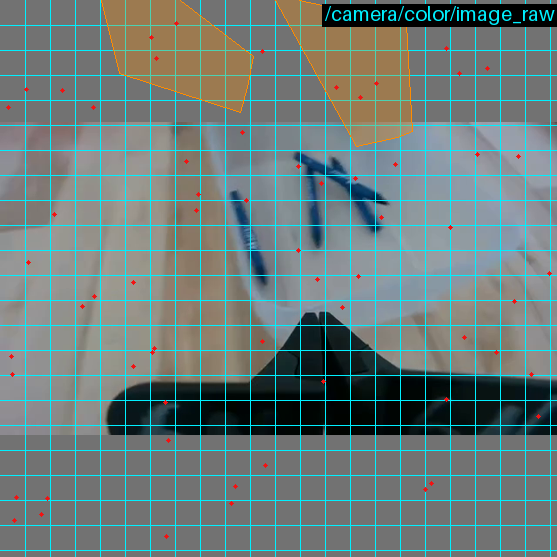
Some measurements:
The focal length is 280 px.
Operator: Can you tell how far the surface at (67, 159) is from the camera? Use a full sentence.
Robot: The distance between the lens and the surface at (67, 159) is 253 millimeters.
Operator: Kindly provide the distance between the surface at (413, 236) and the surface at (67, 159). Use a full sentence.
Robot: The real-world distance between the surface at (413, 236) and the surface at (67, 159) is approximately 307 millimeters.
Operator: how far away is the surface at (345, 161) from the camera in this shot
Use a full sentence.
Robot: The surface at (345, 161) sits 259 millimeters from the camera.
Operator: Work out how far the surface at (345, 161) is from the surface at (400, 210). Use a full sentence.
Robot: From the surface at (345, 161) to the surface at (400, 210) it is 72 millimeters.
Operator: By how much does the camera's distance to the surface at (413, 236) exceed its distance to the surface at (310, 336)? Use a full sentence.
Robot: With the surface at (310, 336) set to zero depth, the surface at (413, 236) sits at 133 millimeters.
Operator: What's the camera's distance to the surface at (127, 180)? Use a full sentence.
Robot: Seen from the camera, the surface at (127, 180) lies at a depth of 240 millimeters.
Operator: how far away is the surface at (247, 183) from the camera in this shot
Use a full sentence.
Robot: The surface at (247, 183) is at a depth of 241 millimeters.
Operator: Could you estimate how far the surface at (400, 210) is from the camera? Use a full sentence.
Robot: The surface at (400, 210) lies at roughly 228 millimeters from the camera.
